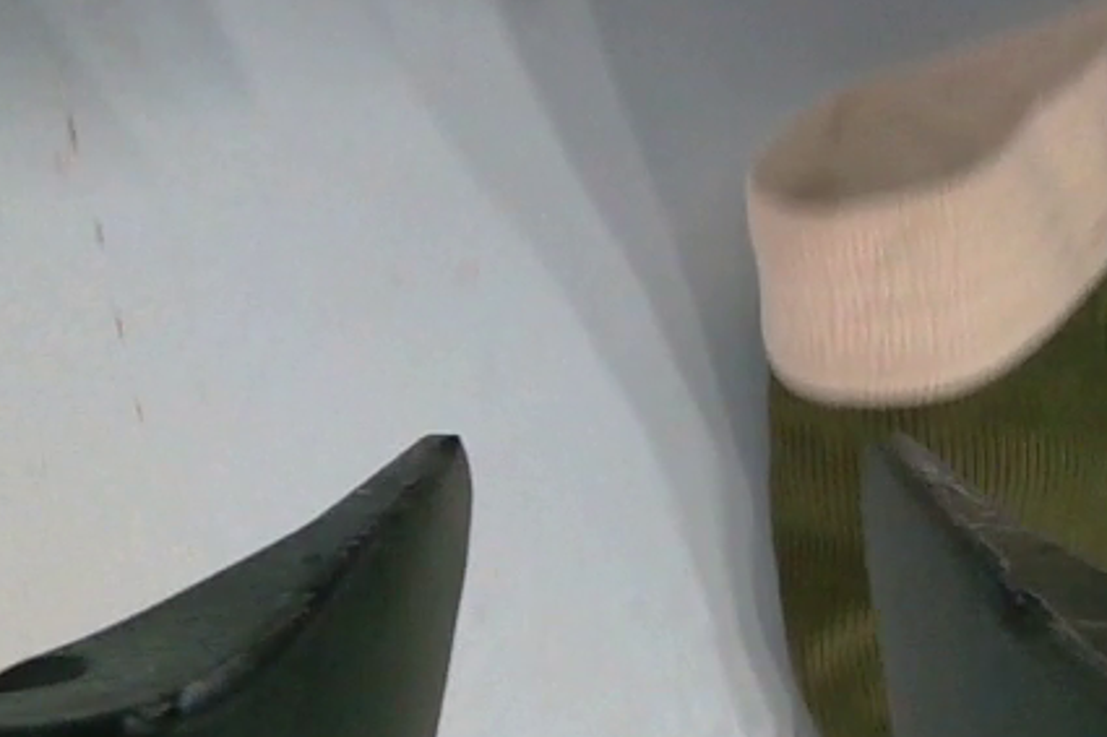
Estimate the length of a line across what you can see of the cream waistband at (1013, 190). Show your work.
Real size: about 5.2 cm
Edge pixels: (964, 51), (1059, 321)
Apparent size = sqrt((1059 - 964)^2 + (321 - 51)^2) = 286 px
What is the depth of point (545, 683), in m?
0.222
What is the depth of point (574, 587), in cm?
21.9
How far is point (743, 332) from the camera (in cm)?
21.8
